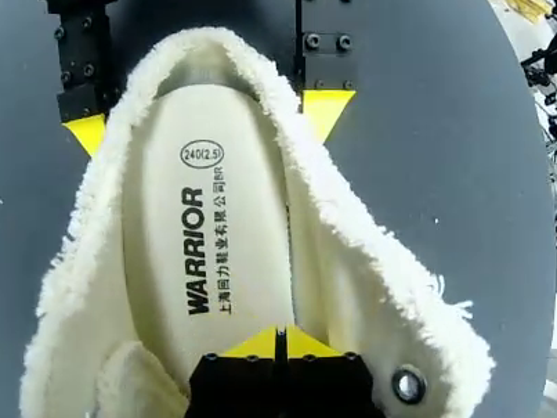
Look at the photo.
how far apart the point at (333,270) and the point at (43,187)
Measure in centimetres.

Approx. 15.1 cm.

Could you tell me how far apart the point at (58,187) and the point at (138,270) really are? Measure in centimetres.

Approx. 7.7 cm.

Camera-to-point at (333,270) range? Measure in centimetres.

Approx. 8.7 cm.

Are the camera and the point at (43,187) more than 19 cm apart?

No.

